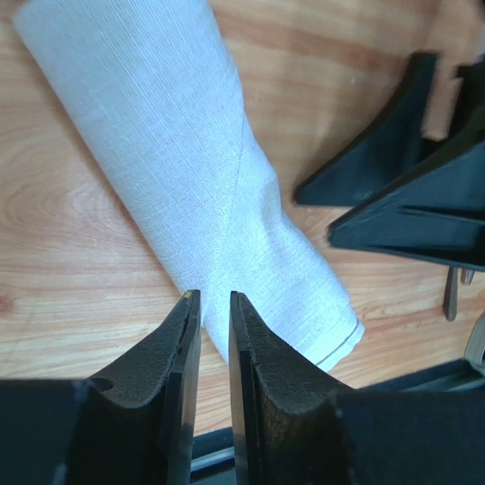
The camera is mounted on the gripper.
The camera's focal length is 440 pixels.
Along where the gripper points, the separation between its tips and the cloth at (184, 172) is 3.2 in.
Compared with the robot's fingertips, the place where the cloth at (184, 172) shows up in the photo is higher.
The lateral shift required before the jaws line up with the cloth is 0.6 in to the left.
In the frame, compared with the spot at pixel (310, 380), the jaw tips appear higher.
